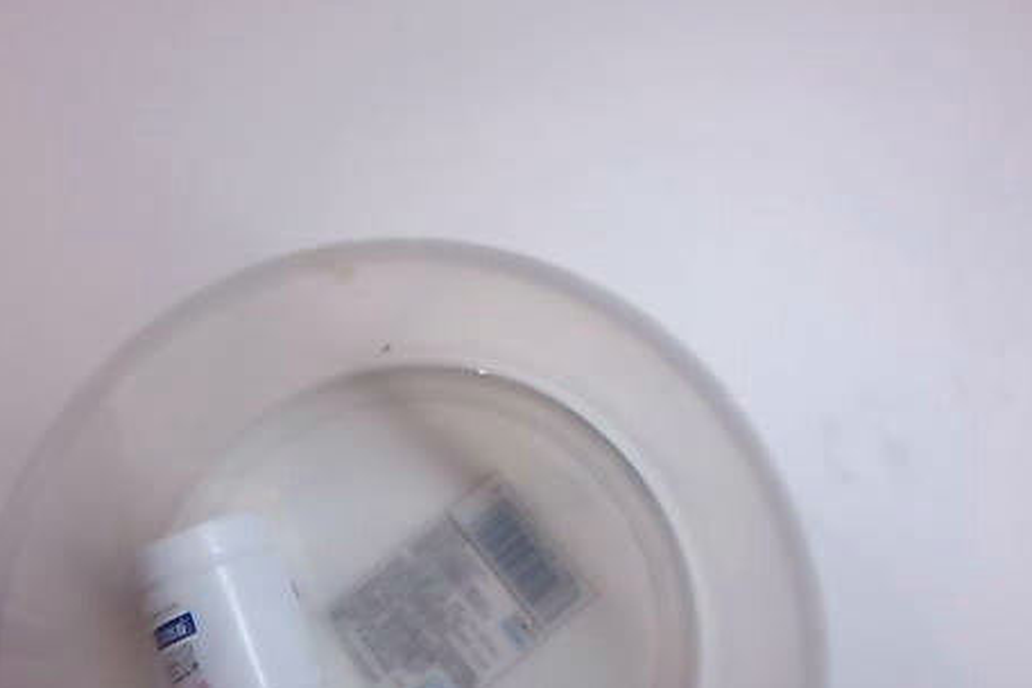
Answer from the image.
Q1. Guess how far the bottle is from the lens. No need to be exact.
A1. 0.23 m

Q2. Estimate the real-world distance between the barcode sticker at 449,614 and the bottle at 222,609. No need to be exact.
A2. 0.06 m

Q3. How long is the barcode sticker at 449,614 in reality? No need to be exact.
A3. 0.06 m

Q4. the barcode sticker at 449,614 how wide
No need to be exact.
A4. 0.04 m

